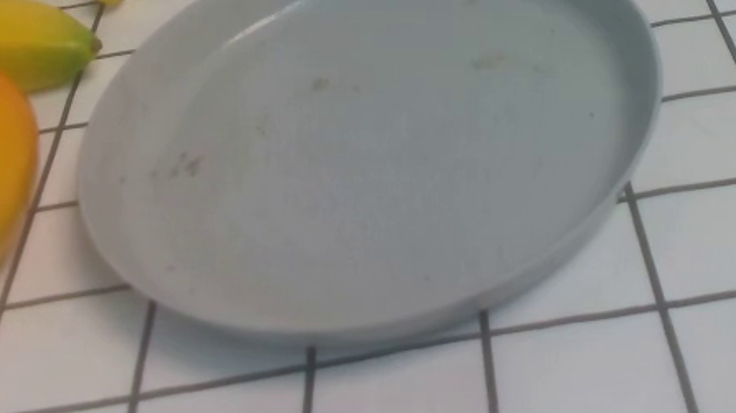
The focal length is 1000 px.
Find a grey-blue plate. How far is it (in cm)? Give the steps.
Position in the image: (372, 129)
Edge pixels: (108, 264), (639, 12)
Span in pixels = √((639 − 108)² + (264 − 12)²) = 588 px
Actual span ≈ 18.8 cm
Distance = focal length × actual span ÷ span in pixels = 1000 × 18.8 ÷ 588 = 32.0 cm
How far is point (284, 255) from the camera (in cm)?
30.5
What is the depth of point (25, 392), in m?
0.28
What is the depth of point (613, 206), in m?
0.30
